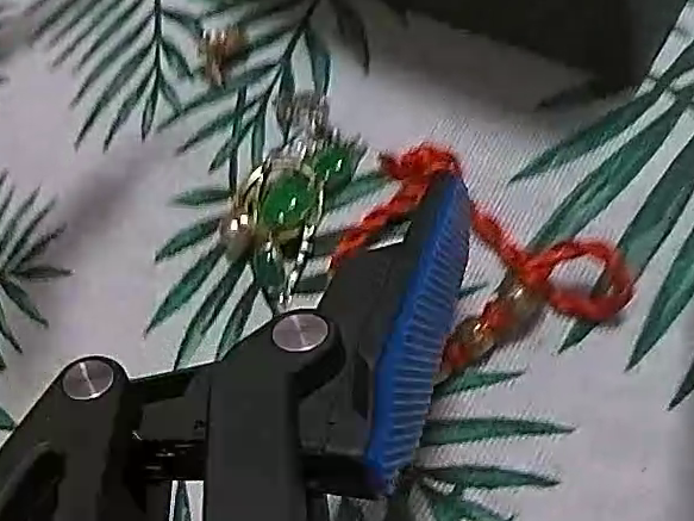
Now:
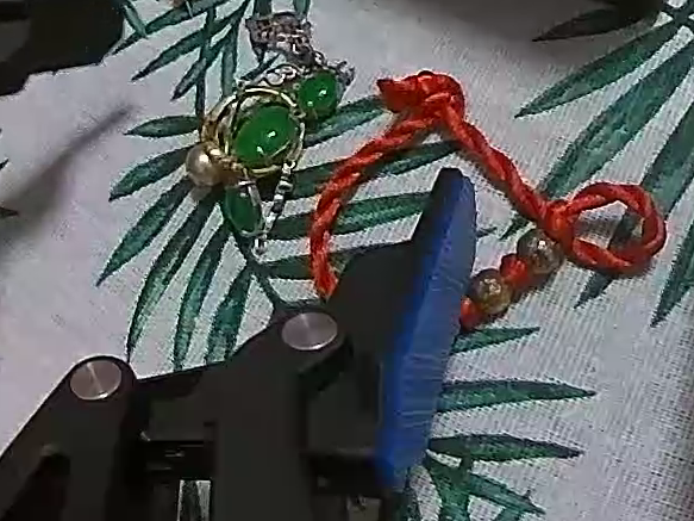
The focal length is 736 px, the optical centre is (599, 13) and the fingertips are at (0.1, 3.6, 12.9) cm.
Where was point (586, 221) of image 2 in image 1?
[568, 275]
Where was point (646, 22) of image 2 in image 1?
[632, 89]
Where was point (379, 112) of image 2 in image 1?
[387, 181]
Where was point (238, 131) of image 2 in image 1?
[264, 200]
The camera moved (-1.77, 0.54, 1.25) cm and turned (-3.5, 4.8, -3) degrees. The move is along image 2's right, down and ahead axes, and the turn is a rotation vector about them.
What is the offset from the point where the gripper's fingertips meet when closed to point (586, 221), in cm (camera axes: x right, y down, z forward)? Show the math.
In image 1: (568, 275)
Lens distortion: small
Corrected for the turn = (568, 275) rotated by (3.5, -4.8, 3) degrees = (495, 224)
Disparity in x = 495 − 586 = -91 px
Pixels from centre = 495 − 599 = -104 px
Depth = (focal length × move right − pixels from centre × move ahead) / disparity = (736 × (-1.77) − (-104) × 1.25) / (-91) = (-1302.72 − (-130)) / (-91) = -1172.72 / (-91) = 12.9 cm
Right of the camera = (x − centre x) × depth / focal length = (586 − 599) × 12.9 / 736 = -0.2 cm
Down from the camera = (y − centre y) × depth / focal length = (221 − 13) × 12.9 / 736 = 3.6 cm
Offset = (right, down, depth) − fingertips = (-0.2, 3.6, 12.9) − (0.1, 3.6, 12.9) = (-0.3, 0.0, 0.0) cm
Between the fingers? yes
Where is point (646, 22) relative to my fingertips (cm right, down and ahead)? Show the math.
In image 1: (632, 89)
Lens distortion: small
Corrected for the turn = (632, 89) rotated by (3.5, -4.8, 3) degrees = (567, 44)
Disparity in x = 567 − 646 = -79 px
Pixels from centre = 567 − 599 = -32 px
Depth = (focal length × move right − pixels from centre × move ahead) / disparity = (736 × (-1.77) − (-32) × 1.25) / (-79) = (-1302.72 − (-40)) / (-79) = -1262.72 / (-79) = 16.0 cm
Right of the camera = (x − centre x) × depth / focal length = (646 − 599) × 16.0 / 736 = 1.0 cm
Down from the camera = (y − centre y) × depth / focal length = (22 − 13) × 16.0 / 736 = 0.2 cm
Offset = (right, down, depth) − fingertips = (1.0, 0.2, 16.0) − (0.1, 3.6, 12.9) = (0.9, -3.4, 3.1) cm
Between the fingers? no
